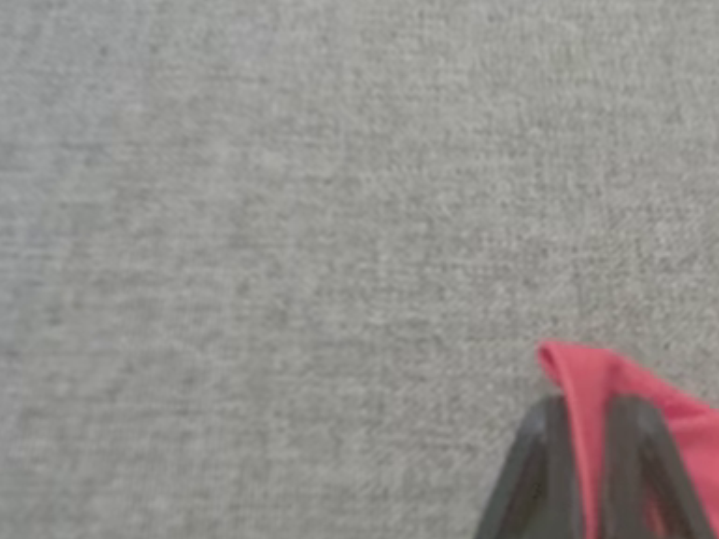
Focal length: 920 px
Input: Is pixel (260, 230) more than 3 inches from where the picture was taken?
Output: Yes.
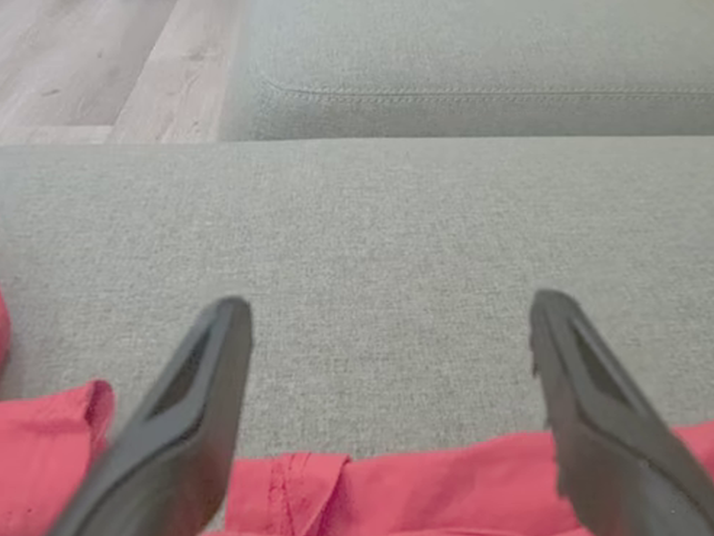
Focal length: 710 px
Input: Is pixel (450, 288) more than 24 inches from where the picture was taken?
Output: No.
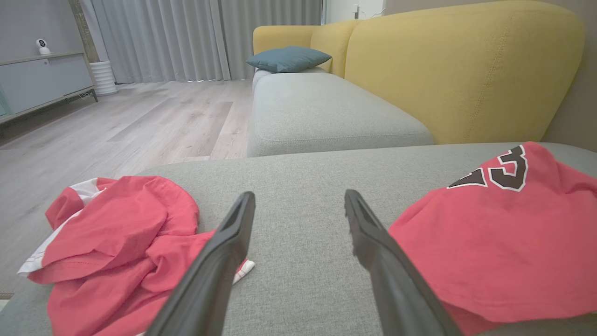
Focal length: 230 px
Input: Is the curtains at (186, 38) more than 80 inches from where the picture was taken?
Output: Yes.
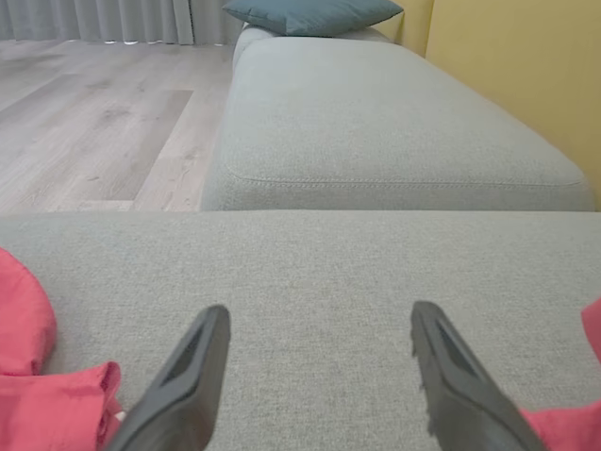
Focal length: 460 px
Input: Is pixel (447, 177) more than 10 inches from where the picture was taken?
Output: Yes.
